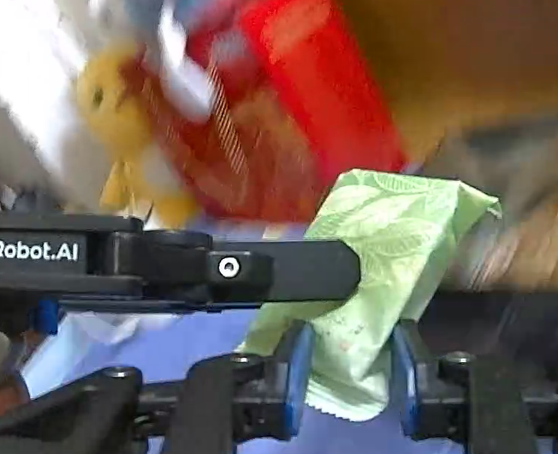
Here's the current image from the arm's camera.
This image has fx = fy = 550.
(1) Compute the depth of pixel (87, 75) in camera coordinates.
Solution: Looks like 58.3cm.
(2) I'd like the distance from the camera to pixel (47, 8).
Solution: Maybe 74.0cm.
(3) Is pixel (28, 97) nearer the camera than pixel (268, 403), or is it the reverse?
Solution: Pixel (268, 403) is closest.
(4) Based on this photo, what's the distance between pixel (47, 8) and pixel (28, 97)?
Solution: Roughly 13.7cm in a straight line.
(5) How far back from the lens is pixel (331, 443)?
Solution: Around 26.2cm.
